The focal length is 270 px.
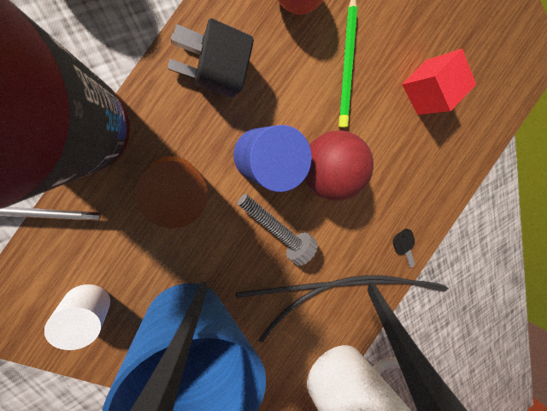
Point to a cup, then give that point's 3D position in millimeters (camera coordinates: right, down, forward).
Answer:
(208,360), at (-53, 129, 224)

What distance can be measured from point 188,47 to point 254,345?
0.257 meters

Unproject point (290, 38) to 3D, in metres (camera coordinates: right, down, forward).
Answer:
(0.013, -0.132, 0.214)

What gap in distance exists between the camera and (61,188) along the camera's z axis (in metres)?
0.184

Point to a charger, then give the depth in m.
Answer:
(216,56), 0.167 m

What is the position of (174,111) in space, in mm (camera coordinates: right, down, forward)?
(-72, -68, 198)

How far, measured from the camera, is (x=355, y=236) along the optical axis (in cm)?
28.0

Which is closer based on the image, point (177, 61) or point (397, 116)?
point (177, 61)

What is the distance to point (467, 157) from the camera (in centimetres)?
31.1

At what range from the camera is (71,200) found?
0.616ft

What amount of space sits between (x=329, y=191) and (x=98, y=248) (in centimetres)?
17.7

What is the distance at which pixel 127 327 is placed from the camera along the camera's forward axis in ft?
0.722

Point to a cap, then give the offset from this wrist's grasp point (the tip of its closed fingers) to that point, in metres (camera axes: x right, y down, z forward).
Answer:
(78, 318), offset (-0.136, 0.024, 0.011)

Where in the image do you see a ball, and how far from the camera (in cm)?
(339,166), 19.3 cm

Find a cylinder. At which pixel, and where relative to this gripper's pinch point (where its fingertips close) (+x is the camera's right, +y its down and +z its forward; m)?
(273, 157), offset (-0.008, -0.081, 0.011)

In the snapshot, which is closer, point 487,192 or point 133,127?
point 133,127

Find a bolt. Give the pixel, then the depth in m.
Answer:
(298, 246), 0.237 m

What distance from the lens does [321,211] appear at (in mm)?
259

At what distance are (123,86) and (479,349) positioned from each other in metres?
0.557

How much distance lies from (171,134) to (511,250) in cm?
46.3

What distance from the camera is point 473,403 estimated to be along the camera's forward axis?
43.7cm

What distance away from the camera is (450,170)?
30.6 cm
